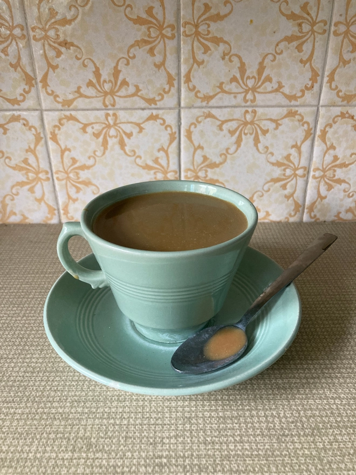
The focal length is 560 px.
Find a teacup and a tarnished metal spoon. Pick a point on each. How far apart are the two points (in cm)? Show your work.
Teacup: pixel (161, 274), depth ≈ 28.0 cm
Tarnished metal spoon: pixel (234, 334), depth ≈ 31.2 cm
Offset in the image plane ≈ 5.4 cm
Depth offset = 31.2 - 28.0 = 3.2 cm
Straight-line distance = √(offset in the image plane² + depth offset²) = √(5.4² + 3.2²) = 6.3 cm
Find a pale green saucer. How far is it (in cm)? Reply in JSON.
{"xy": [147, 360], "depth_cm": 30.6}
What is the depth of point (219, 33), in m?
0.395
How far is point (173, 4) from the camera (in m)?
0.386
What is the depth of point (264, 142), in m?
0.435
